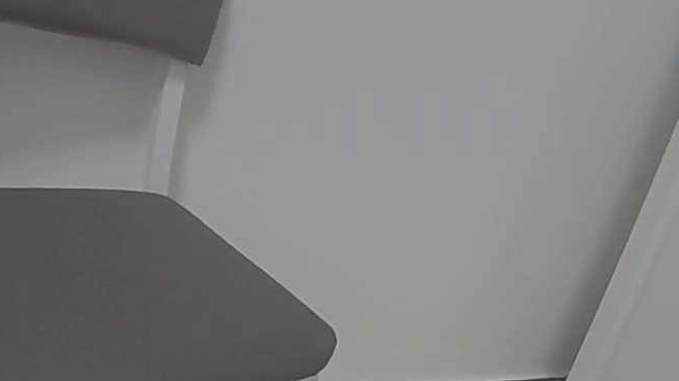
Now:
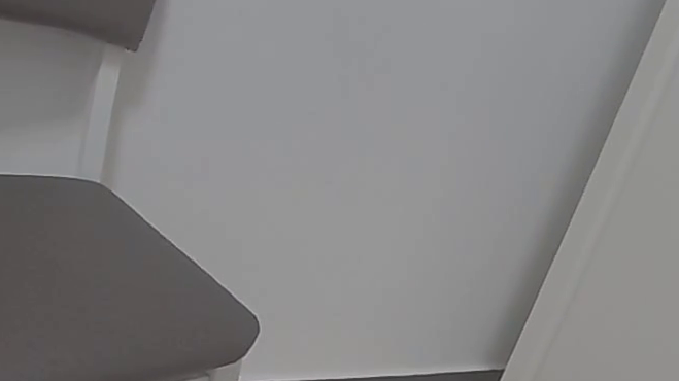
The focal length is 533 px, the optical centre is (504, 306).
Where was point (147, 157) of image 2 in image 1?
[215, 170]
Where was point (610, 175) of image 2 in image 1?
[672, 181]
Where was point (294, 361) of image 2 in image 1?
[359, 372]
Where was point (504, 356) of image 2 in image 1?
[566, 365]
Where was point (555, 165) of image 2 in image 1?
[614, 171]
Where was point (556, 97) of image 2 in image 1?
[614, 103]
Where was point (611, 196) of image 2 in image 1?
[674, 202]
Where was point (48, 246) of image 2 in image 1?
[122, 260]
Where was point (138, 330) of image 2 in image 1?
[219, 343]
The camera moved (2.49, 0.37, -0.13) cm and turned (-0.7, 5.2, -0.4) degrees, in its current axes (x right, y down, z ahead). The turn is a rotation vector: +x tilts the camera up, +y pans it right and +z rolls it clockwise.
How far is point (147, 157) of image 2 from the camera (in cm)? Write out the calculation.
Match in image 1: (215, 170)
Lens distortion: too large to triangulate
Estimated depth ≈ 60.8 cm
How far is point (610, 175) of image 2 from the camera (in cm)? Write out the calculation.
Match in image 1: (672, 181)
Lens distortion: too large to triangulate
Estimated depth ≈ 85.7 cm
